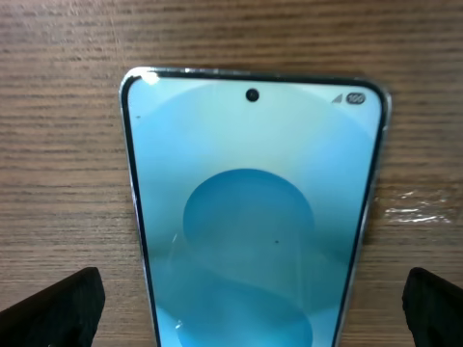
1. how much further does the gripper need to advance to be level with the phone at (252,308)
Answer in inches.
0.4 inches
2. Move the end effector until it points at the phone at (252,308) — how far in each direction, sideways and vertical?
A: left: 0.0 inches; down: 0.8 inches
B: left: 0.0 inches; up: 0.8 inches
A: left: 0.0 inches; down: 0.8 inches
